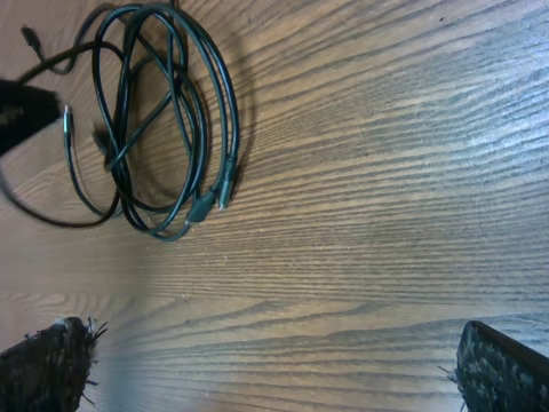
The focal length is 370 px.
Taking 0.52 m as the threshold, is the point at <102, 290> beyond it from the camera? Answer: No
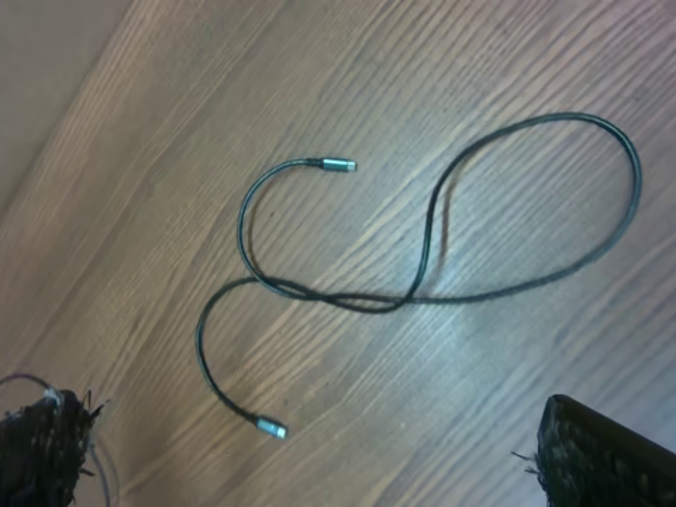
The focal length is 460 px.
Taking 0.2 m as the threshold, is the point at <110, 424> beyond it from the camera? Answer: Yes
